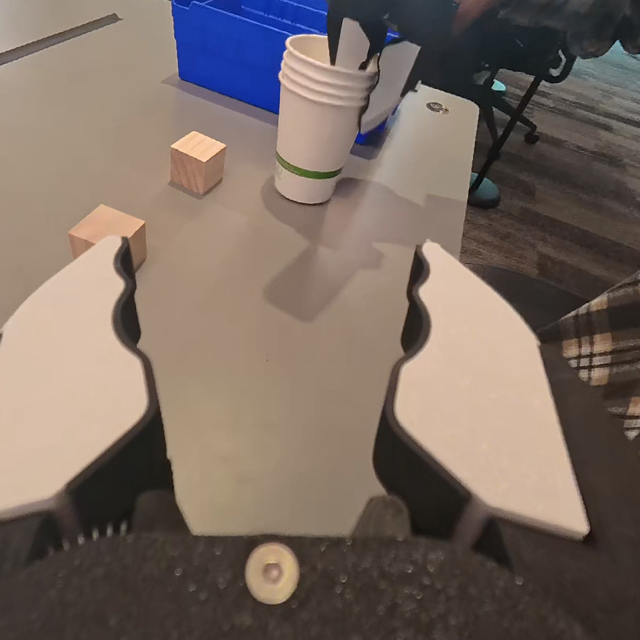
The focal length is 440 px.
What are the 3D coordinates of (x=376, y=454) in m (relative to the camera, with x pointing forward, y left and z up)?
(0.084, -0.009, -0.023)

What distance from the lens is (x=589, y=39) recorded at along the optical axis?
36.3cm

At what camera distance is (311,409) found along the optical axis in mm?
302

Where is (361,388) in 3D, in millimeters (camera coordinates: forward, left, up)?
(322, -26, -44)

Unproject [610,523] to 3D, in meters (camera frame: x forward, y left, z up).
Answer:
(0.066, -0.037, -0.026)

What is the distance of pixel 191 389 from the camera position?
28.8 cm

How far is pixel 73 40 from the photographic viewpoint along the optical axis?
541mm

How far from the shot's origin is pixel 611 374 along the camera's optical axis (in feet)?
1.269

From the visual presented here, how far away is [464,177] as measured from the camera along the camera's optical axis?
548mm

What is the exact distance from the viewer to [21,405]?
69mm

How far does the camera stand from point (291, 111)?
0.357 metres

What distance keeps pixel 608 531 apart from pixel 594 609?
0.43 inches

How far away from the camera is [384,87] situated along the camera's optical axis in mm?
337
